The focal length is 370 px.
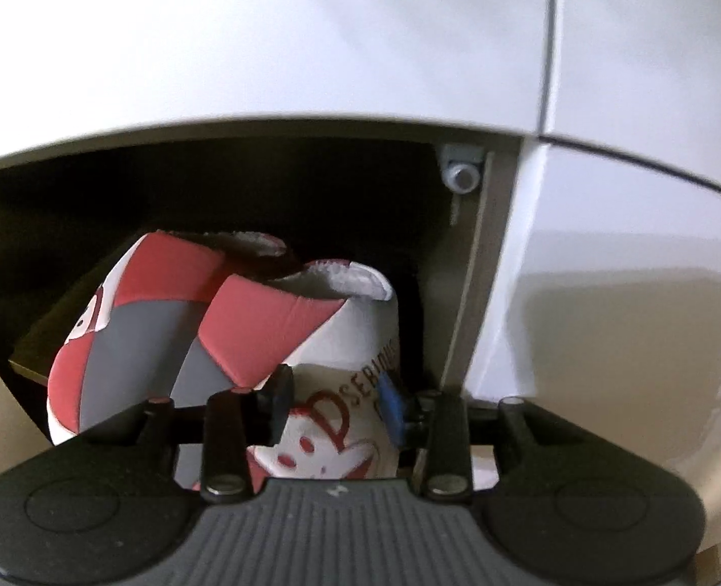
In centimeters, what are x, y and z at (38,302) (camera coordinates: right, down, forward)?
(-31.3, 1.1, 27.3)

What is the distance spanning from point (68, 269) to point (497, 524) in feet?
1.39

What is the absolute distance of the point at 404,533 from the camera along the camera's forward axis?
47 mm

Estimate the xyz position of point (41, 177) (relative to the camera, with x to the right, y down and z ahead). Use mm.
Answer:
(-304, -111, 256)

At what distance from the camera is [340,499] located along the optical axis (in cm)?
5.5

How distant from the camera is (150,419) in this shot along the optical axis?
75mm

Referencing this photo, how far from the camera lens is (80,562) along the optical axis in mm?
30

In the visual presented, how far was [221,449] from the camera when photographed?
67mm

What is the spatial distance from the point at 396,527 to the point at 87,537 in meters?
0.05

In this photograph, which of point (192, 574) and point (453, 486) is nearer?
point (192, 574)

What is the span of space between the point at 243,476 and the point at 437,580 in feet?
0.12

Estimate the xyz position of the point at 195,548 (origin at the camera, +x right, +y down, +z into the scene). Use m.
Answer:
(-0.022, 0.035, 0.040)

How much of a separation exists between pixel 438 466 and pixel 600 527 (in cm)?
3.3

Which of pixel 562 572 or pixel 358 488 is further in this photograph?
pixel 358 488

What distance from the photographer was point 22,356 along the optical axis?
238 millimetres

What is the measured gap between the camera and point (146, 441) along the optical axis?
6.4cm

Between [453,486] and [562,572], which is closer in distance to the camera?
[562,572]

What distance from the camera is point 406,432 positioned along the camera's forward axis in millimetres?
95

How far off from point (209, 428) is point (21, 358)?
0.31 meters

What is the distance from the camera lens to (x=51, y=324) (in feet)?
0.90

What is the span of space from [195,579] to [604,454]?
0.07m
